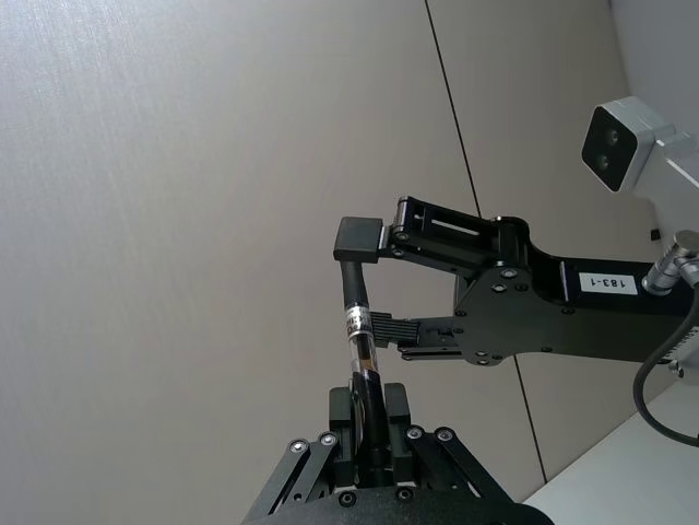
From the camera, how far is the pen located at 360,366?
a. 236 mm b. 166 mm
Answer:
b
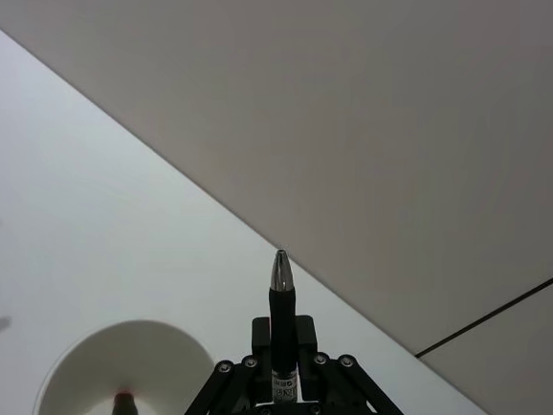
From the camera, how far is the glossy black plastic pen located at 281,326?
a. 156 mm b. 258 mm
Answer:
a
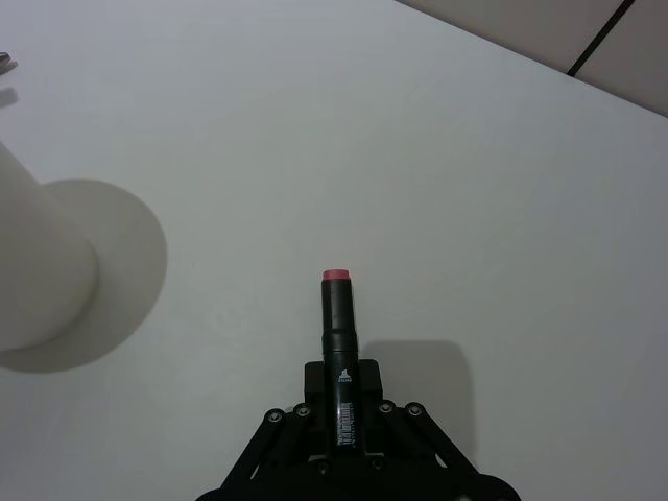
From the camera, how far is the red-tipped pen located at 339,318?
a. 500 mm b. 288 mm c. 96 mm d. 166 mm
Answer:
d
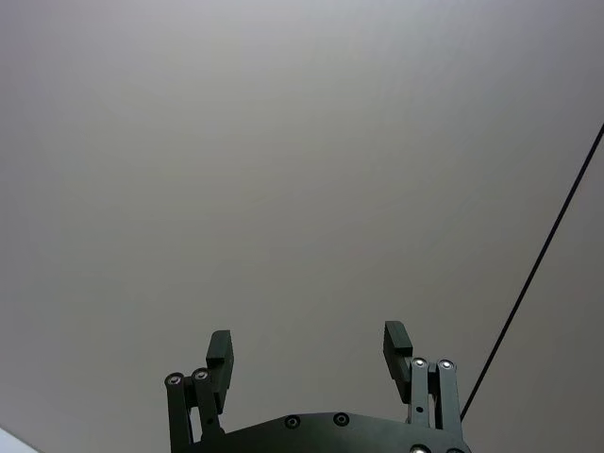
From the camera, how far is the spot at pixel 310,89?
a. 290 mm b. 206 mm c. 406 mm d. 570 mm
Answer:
c
